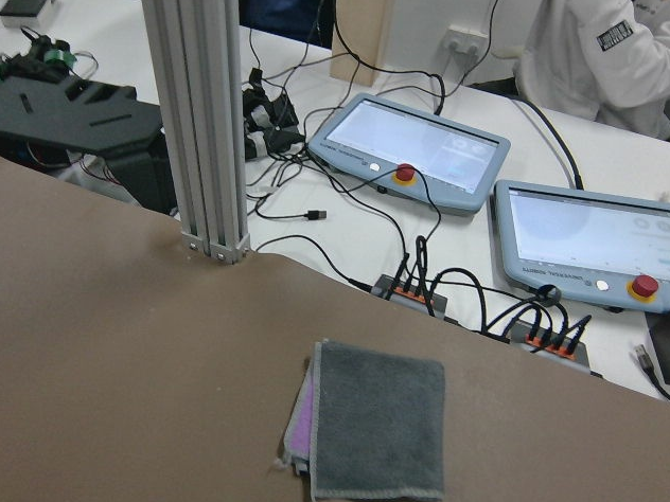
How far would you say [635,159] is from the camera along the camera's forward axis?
909 mm

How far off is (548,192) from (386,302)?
0.415 metres

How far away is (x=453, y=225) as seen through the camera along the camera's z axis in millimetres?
745

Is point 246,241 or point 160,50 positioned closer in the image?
point 160,50

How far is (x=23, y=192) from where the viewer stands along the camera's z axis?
0.567 metres

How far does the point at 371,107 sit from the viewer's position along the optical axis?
899mm

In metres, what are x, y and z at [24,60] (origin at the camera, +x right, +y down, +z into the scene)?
(-0.475, -0.292, 0.748)

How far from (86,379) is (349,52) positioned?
2.532ft

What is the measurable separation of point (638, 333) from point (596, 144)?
0.438 metres

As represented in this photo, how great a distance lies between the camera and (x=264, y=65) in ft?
3.361

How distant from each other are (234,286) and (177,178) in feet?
0.401

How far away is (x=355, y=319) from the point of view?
1.612ft

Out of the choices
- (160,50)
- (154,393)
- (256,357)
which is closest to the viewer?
(160,50)

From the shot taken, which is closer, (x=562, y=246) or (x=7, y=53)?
(x=562, y=246)

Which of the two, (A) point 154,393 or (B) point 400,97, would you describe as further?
(B) point 400,97

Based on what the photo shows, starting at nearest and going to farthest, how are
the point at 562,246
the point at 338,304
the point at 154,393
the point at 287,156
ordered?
1. the point at 154,393
2. the point at 338,304
3. the point at 562,246
4. the point at 287,156

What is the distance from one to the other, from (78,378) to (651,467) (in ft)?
1.637

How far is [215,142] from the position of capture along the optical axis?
1.341 feet

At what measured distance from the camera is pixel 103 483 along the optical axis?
37.2cm

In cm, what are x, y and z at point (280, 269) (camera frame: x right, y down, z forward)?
(-5.8, 2.0, 52.1)

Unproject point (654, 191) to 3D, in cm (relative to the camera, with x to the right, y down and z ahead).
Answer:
(55.5, -10.4, 84.7)

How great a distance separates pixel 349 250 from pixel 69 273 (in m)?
0.349

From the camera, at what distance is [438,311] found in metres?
0.597
